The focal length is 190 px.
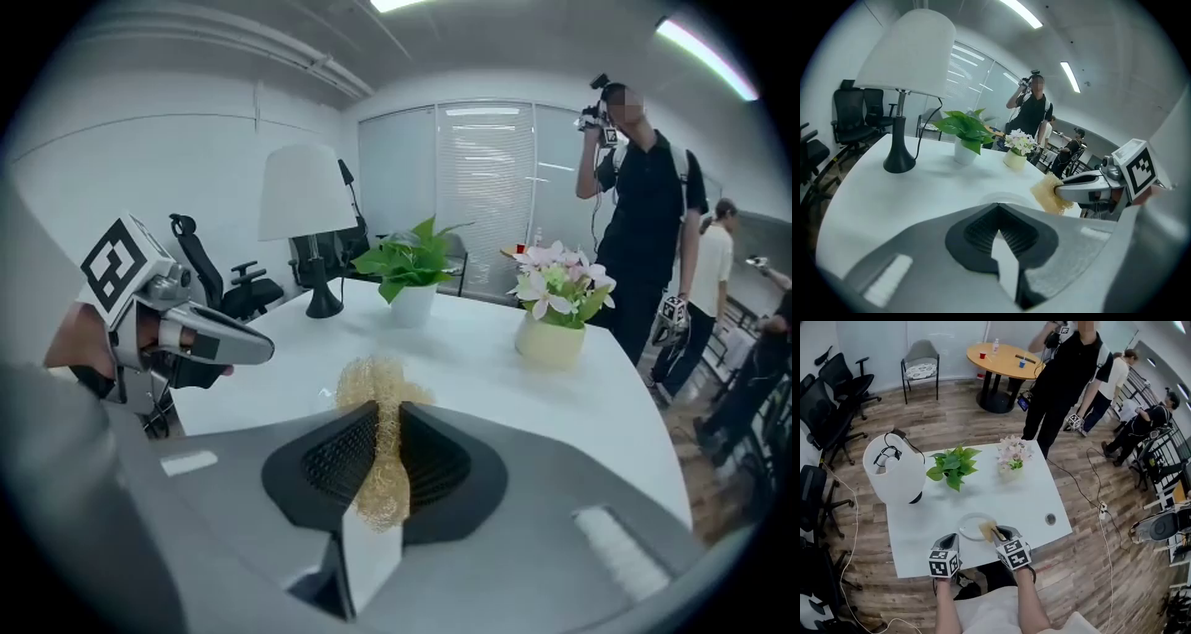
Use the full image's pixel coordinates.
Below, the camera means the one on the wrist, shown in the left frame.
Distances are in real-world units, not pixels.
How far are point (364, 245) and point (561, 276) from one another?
98.92 inches

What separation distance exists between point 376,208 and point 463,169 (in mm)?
1230

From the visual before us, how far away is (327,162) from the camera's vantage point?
28.2 centimetres

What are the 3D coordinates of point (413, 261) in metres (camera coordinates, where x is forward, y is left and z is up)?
(0.349, -0.035, 0.095)

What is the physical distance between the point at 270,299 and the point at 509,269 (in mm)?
2377

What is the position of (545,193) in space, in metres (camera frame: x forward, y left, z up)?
(1.418, -1.551, 1.213)

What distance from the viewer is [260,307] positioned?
1201 millimetres

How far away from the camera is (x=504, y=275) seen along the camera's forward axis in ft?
6.470

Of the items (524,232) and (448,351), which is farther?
(524,232)

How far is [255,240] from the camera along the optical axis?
1478 millimetres

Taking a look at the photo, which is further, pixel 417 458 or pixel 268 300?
pixel 268 300

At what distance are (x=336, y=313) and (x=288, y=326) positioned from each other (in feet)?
0.384

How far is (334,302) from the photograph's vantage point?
446mm

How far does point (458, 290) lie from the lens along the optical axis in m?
2.166

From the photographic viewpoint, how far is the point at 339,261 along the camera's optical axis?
222.4cm

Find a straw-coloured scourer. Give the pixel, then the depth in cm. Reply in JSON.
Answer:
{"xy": [370, 378], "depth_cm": 12.1}

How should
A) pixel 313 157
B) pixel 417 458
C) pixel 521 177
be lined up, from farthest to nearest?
pixel 521 177 → pixel 313 157 → pixel 417 458

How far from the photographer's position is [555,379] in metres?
0.240
